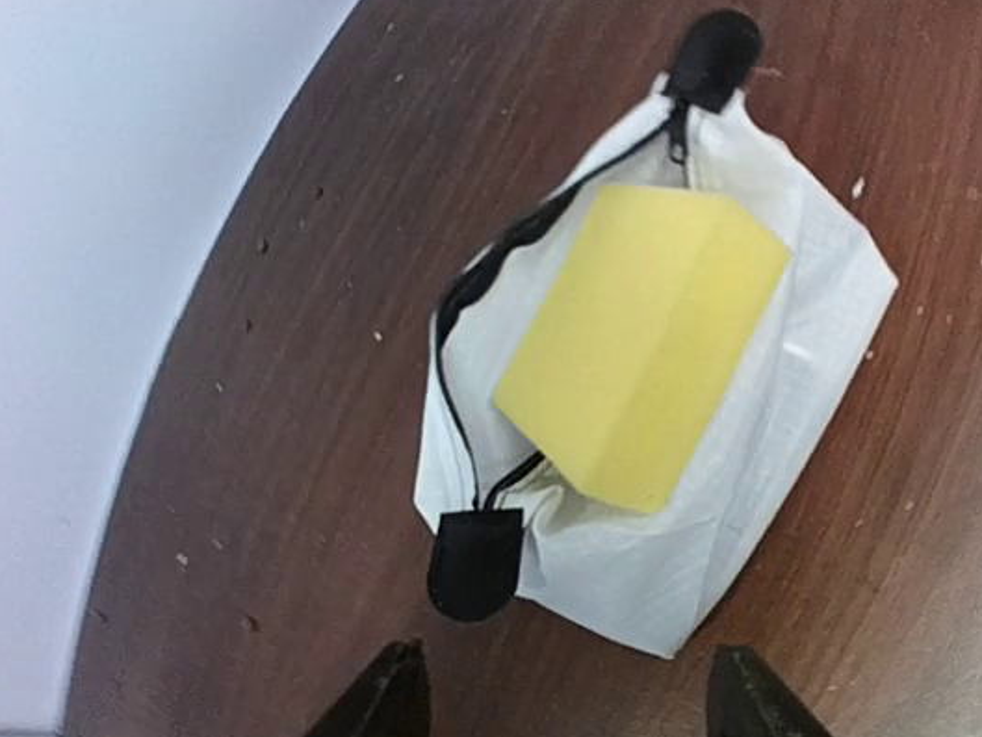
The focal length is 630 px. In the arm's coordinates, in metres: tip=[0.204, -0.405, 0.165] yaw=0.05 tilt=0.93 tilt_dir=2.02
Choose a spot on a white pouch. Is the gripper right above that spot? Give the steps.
White pouch: pixel (633, 576)
Where the gripper would land: (748, 632)
Gap right in the picture ≈ -0.024 m
Gap up in the picture ≈ 0.022 m
Picture right, in the arm's axes = (cos(yaw), sin(yaw)) = (cos(0.05), sin(0.05)) = (0.999, 0.050)
Picture up, in the arm's axes = (-sin(yaw), cos(yaw)) = (-0.050, 0.999)
Move = gap right · picture right + gap up · picture up = -0.024 · (0.999, 0.050) + 0.022 · (-0.050, 0.999) = (-0.025, 0.021) m
Target = tip + move = (0.204, -0.405) + (-0.025, 0.021) = (0.179, -0.384) m
Distance to move = √((-0.025)² + 0.021²) = 0.033 m
Lined up (within 0.02 m)? 0.033 ≥ 0.02, so no
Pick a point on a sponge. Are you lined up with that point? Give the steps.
Sponge: pixel (617, 375)
Where the gripper would land: (748, 632)
Gap right in the picture ≈ -0.012 m
Gap up in the picture ≈ 0.074 m
Picture right, in the arm's axes = (cos(yaw), sin(yaw)) = (cos(0.05), sin(0.05)) = (0.999, 0.050)
Picture up, in the arm's axes = (-sin(yaw), cos(yaw)) = (-0.050, 0.999)
Move = gap right · picture right + gap up · picture up = -0.012 · (0.999, 0.050) + 0.074 · (-0.050, 0.999) = (-0.016, 0.073) m
Target = tip + move = (0.204, -0.405) + (-0.016, 0.073) = (0.188, -0.332) m
Distance to move = √((-0.016)² + 0.073²) = 0.075 m
Lined up (within 0.02 m)? 0.075 ≥ 0.02, so no
